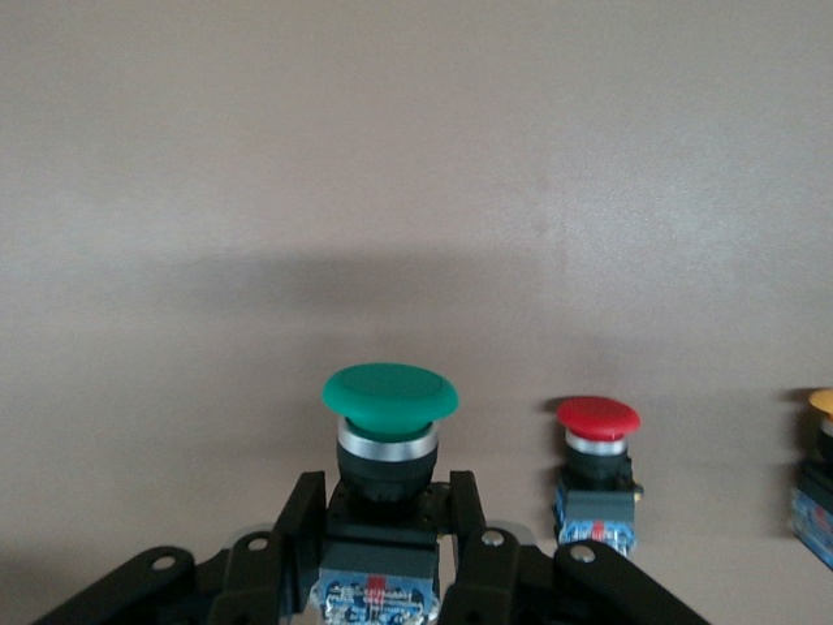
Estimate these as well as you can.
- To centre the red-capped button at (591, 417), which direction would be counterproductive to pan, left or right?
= left
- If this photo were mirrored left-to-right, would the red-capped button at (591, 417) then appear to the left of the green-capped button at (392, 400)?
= yes
